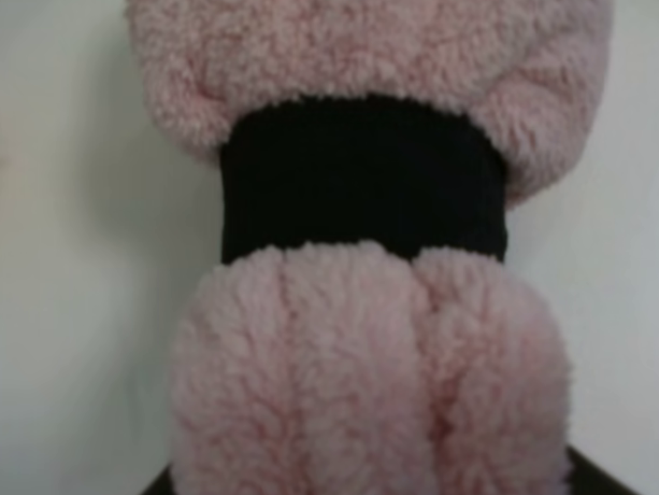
### Can you measure the spot at pixel <32, 307> to the spot at pixel <16, 98>?
1. 6.6 centimeters 2. 20.1 centimeters 3. 11.5 centimeters 4. 35.1 centimeters
1

### does the camera sit more than 7 centimeters from the spot at pixel <2, 245>
1. No 2. Yes
2

### Straight-line distance, the spot at pixel <2, 245> to the spot at pixel <110, 302>?
1. 7.3 centimeters 2. 3.7 centimeters
2

### Which is further off, the spot at pixel <16, 98> or the spot at pixel <401, 209>?
1. the spot at pixel <16, 98> 2. the spot at pixel <401, 209>
1

